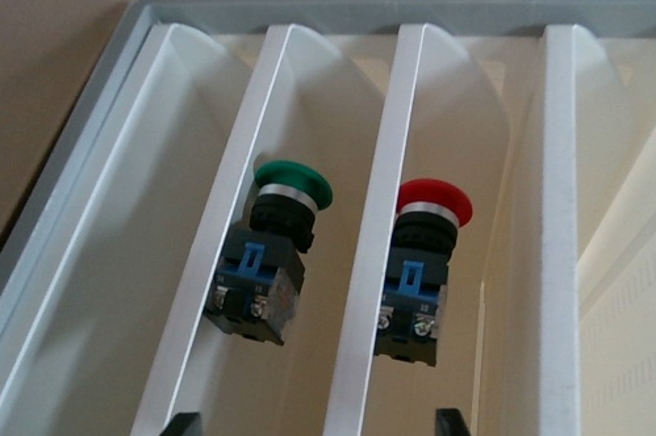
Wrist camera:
Aligning with the red-capped button @ <429, 260>. Lateral correction? Vertical correction?
(A) 42mm right; 49mm up (B) 42mm left; 49mm up (C) 42mm right; 49mm down (D) 42mm left; 49mm down
A
Does the green-capped button @ <283, 247> lie closer than 40mm to the tips of the claw?
(A) No (B) Yes
A
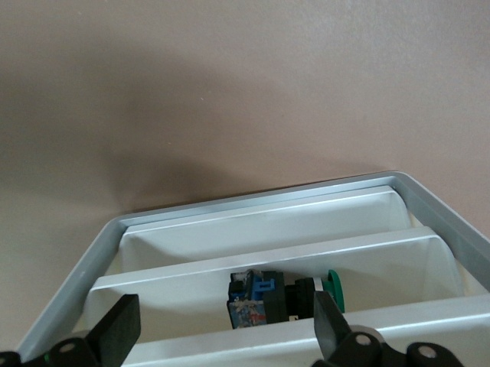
Aligning with the green-capped button @ <286, 299>. Lateral correction? Vertical correction?
(A) 36mm right; 14mm down (B) 36mm left; 14mm down
A
